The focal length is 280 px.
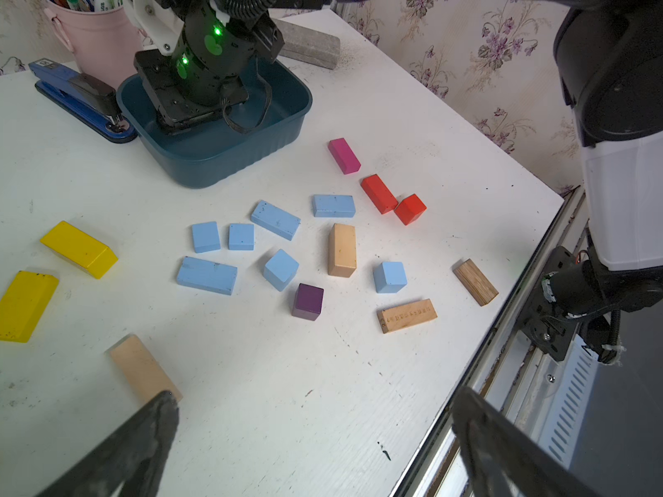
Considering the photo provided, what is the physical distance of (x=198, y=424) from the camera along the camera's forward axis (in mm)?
260

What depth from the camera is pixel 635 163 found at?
0.223 metres

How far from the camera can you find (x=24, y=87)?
36.9 cm

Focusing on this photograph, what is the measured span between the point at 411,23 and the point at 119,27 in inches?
25.01

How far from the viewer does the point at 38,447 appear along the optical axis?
0.726 ft

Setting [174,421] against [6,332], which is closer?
[174,421]

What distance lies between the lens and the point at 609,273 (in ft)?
1.162

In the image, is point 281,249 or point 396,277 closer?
point 281,249

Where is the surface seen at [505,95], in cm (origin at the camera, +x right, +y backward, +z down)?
(38.6, -63.8, -32.1)

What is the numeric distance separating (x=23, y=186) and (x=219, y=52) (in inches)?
11.72

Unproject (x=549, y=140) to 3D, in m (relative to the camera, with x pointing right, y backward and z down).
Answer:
(0.471, -0.628, -0.220)

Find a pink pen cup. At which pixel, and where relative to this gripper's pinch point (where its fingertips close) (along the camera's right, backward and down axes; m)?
(97, 38), offset (-0.287, -0.233, -0.295)

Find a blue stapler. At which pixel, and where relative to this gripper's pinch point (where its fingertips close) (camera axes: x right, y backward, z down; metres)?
[74, 94], offset (-0.330, -0.246, -0.237)

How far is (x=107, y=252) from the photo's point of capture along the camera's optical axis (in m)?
0.283

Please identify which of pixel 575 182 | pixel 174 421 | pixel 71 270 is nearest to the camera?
pixel 174 421

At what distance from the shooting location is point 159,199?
1.148ft

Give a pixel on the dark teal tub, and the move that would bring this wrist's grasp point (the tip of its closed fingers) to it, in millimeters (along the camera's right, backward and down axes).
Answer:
(225, 172), offset (-140, -277, -146)

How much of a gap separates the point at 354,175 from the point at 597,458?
0.461 metres

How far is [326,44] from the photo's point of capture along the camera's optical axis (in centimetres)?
56.5

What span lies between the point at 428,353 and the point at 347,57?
595 mm
